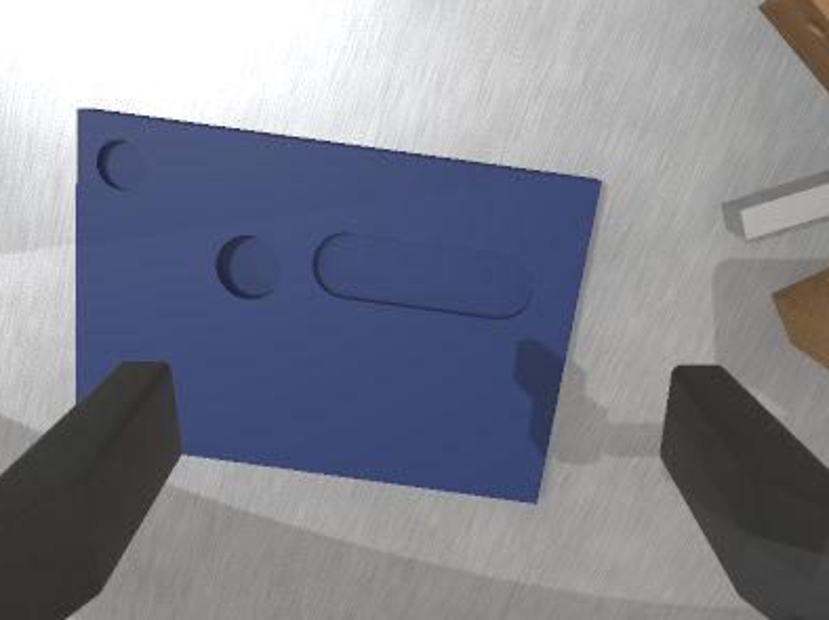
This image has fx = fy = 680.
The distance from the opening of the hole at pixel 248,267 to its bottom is 0.3in.
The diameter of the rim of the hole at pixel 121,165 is 0.7in.
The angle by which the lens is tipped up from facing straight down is 17 degrees.
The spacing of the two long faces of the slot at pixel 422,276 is 1.0in.
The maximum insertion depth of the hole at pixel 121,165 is 0.2in.
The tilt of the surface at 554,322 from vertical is 90 degrees.
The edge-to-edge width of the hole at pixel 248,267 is 1.0in.
